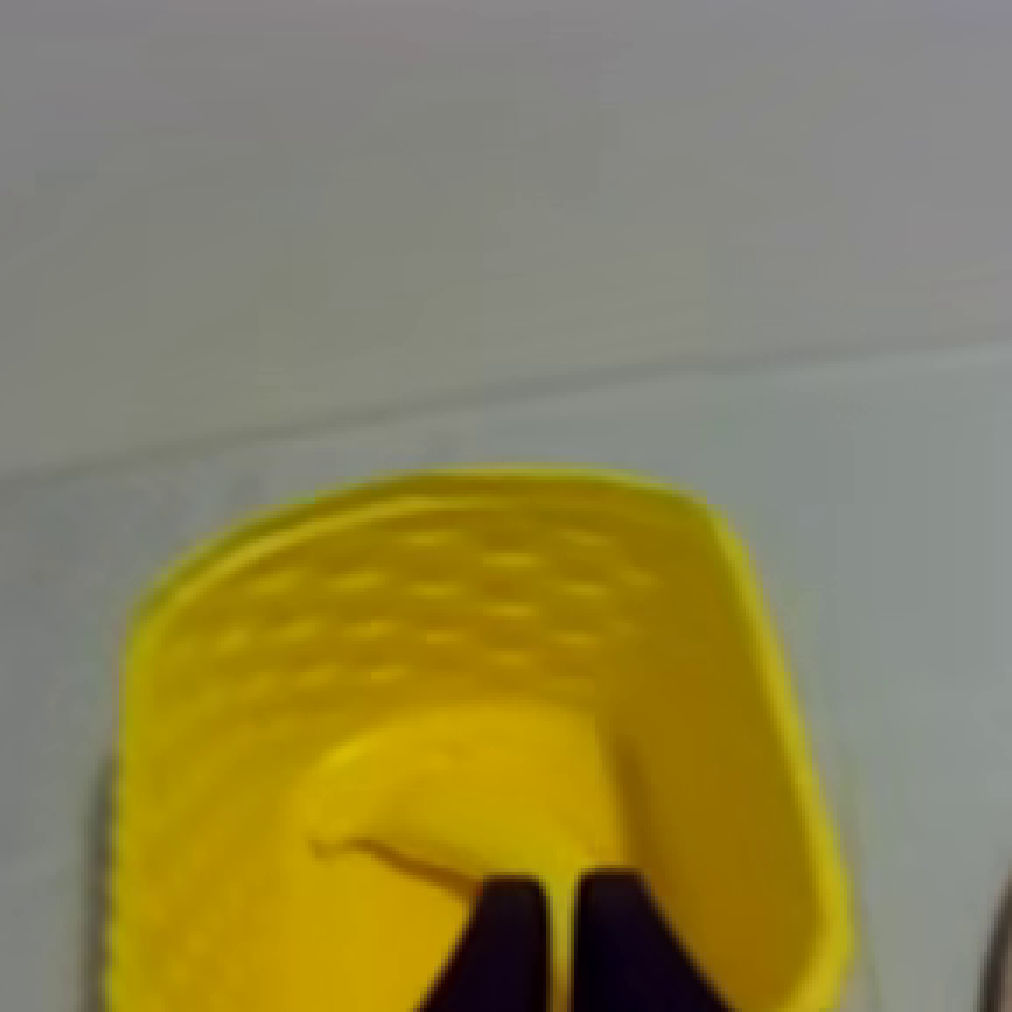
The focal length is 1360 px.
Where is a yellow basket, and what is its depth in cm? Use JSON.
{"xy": [453, 670], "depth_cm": 50.0}
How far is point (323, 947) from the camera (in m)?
0.460
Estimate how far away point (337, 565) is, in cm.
45.8
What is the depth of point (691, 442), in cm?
61.5
